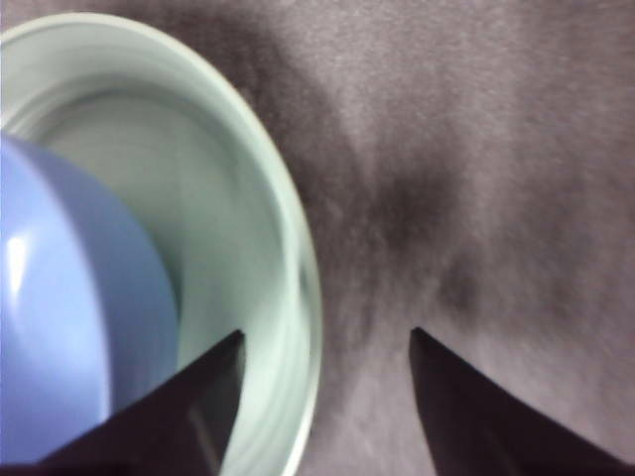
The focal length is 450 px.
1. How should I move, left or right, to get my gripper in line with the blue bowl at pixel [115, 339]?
left
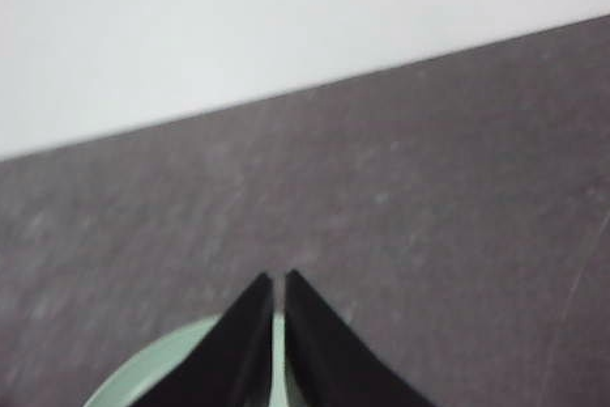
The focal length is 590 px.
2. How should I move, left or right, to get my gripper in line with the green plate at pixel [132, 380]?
left
